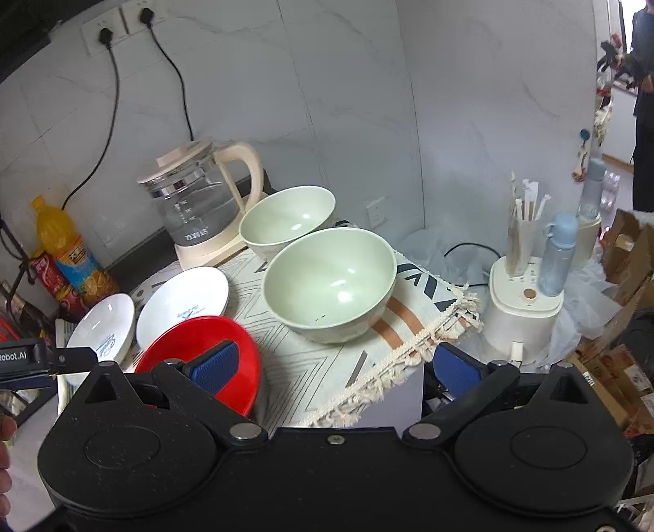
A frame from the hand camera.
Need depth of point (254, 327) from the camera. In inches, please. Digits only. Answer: 15.3
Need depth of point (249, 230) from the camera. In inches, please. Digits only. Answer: 18.2
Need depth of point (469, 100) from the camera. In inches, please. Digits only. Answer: 27.4
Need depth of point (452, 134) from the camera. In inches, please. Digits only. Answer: 32.4
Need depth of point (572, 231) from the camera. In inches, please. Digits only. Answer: 18.0
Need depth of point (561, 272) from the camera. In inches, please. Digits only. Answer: 20.7
